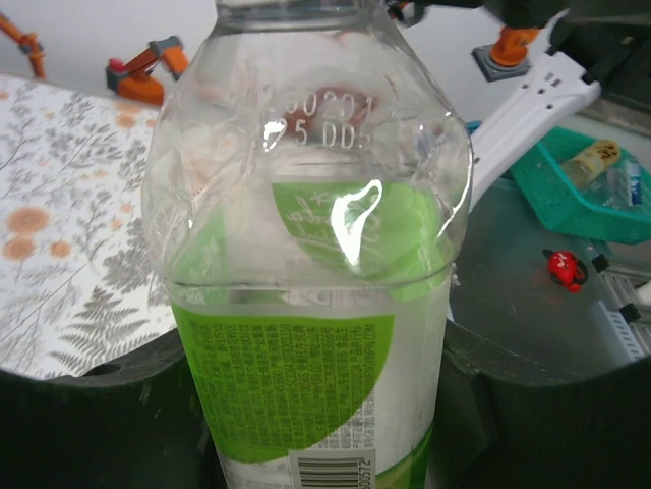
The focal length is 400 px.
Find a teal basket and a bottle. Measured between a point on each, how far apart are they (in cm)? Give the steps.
Teal basket: at (564, 211), depth: about 73.8 cm
Bottle: at (602, 153), depth: about 82.8 cm
Difference across the image: about 18.9 cm
Depth difference = 82.8 - 73.8 = 9.0 cm
Distance = sqrt(difference across the image^2 + depth difference^2) = sqrt(18.9^2 + 9.0^2) = 20.9 cm
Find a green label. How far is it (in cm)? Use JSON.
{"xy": [281, 381], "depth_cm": 7.0}
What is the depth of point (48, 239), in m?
0.452
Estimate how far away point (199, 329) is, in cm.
6.8
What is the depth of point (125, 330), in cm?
42.0
